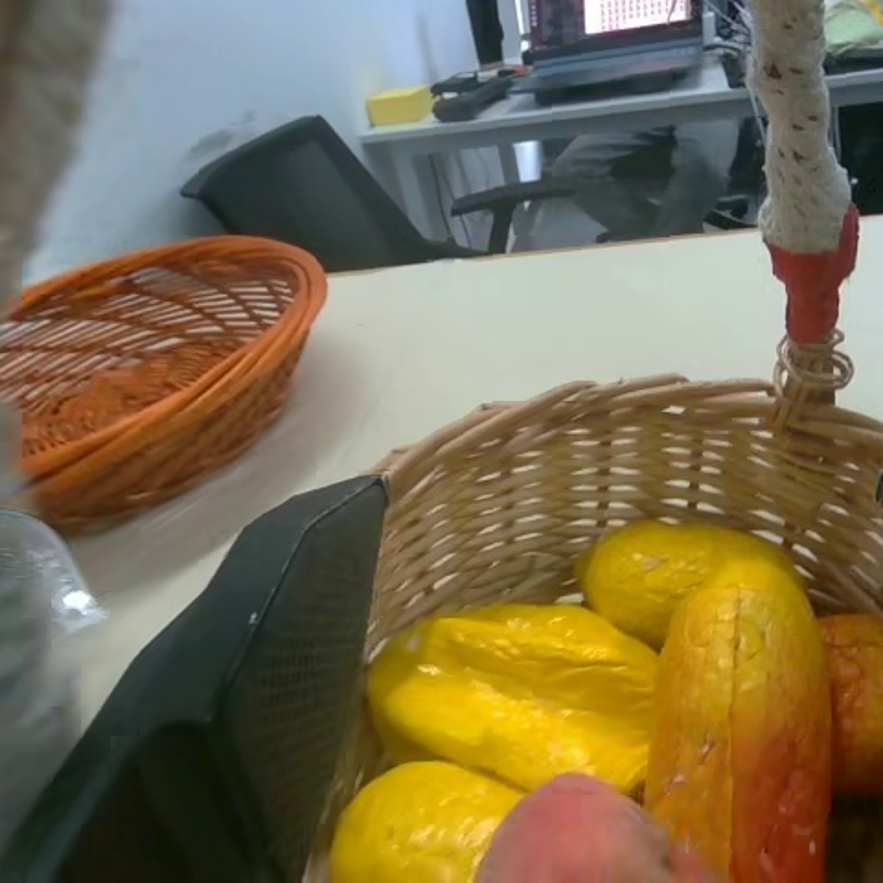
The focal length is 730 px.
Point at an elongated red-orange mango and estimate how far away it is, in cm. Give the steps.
Pixel: (738, 780)
Opposite edges: (656, 715), (830, 732)
Size in pixels = sqrt((830 - 656)**2 + (732 - 715)**2) = 175 px
Actual size ~ 4.1 cm
Distance from the camera = focal length * actual size / size in pixels = 730 * 4.1 / 175 = 17.1 cm
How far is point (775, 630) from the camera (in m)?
0.183
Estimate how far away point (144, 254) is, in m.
0.522
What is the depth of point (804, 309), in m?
0.191
